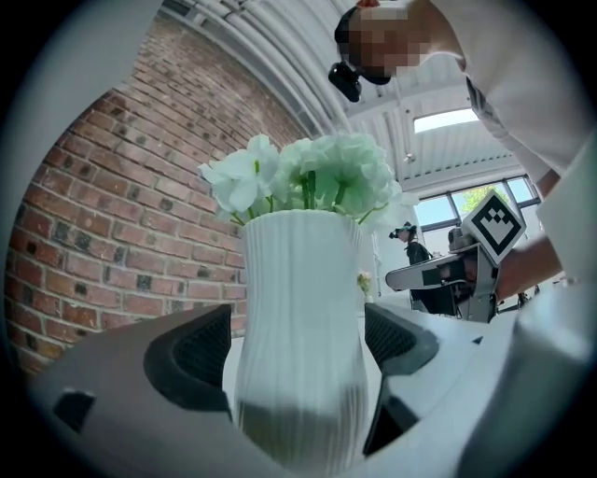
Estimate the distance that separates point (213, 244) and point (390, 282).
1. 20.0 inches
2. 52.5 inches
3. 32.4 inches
1. 20.0 inches

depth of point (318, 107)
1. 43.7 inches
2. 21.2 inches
1. 43.7 inches

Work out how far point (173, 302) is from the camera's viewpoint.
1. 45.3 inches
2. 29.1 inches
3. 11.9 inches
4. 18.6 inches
3. 11.9 inches

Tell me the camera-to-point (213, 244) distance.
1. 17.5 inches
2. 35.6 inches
1. 17.5 inches

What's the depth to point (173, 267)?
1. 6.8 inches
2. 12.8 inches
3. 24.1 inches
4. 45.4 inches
2. 12.8 inches

